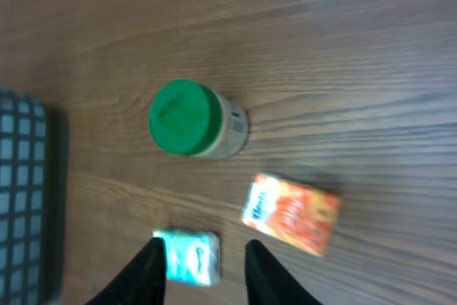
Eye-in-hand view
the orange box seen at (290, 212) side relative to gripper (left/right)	Right
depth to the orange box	23.8 centimeters
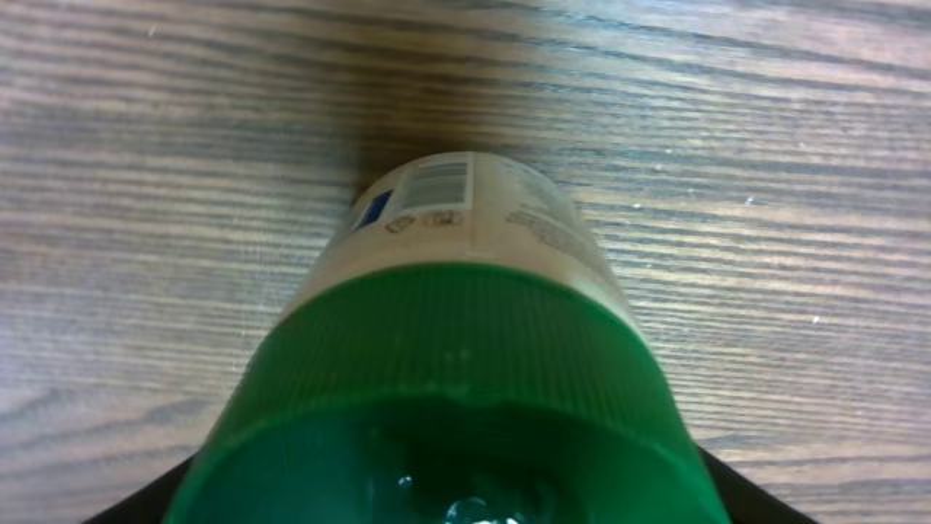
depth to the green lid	5.1 centimeters
